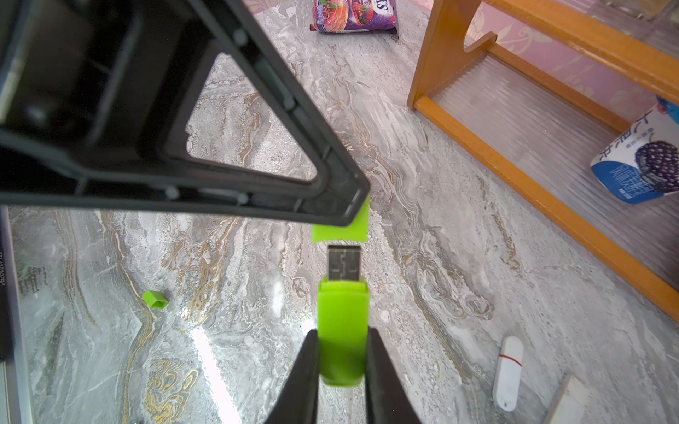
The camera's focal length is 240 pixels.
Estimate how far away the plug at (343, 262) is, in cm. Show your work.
Actual size ≈ 1.2 cm
Edges: (327, 262), (360, 263)
Size in pixels = √((360 - 327)² + (263 - 262)²) = 33 px
Distance from the camera = focal length × actual size / size in pixels = 240 × 1.2 / 33 = 8.7 cm
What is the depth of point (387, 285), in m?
0.258
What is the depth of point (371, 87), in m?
0.377
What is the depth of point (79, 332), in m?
0.243
